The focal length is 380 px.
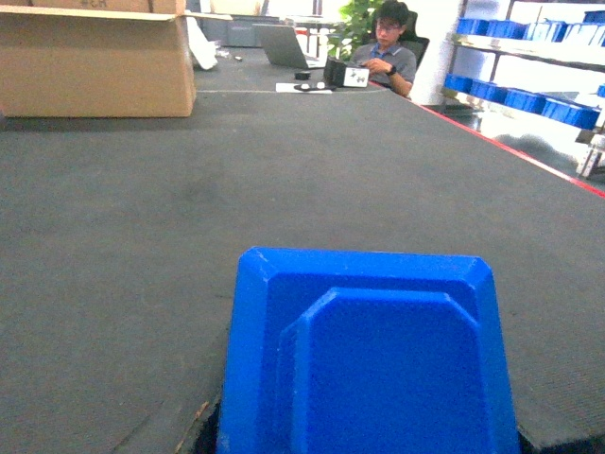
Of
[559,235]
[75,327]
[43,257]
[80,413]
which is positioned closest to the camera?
[80,413]

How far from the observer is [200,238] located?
21.02 inches

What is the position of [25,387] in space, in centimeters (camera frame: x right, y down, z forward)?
(-24.2, 12.7, 32.1)

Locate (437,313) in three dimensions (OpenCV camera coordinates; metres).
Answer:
(0.021, 0.013, 0.064)

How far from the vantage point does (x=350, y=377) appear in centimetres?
6.2

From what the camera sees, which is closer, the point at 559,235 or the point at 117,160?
the point at 559,235

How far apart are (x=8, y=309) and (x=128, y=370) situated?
168 mm

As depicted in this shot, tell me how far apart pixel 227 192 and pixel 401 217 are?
0.298 m

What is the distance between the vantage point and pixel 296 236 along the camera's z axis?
0.548 m

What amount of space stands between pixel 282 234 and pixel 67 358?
0.978ft

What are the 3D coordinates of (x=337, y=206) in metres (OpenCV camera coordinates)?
(0.043, -0.050, 0.639)

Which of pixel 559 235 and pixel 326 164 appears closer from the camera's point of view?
pixel 559 235

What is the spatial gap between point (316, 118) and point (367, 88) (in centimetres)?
58.1

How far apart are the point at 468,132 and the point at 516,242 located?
0.602 m

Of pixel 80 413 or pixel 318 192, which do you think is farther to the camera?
pixel 318 192

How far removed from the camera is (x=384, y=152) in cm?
89.7

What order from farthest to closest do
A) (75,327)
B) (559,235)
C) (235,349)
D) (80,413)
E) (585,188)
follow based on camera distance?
(585,188) > (559,235) > (75,327) > (80,413) > (235,349)

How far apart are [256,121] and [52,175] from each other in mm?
533

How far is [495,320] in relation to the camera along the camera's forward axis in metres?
0.071

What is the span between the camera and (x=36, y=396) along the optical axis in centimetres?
31.4

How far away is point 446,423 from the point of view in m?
0.063

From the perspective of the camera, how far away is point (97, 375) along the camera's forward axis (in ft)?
1.096

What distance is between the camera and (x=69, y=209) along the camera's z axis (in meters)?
0.588
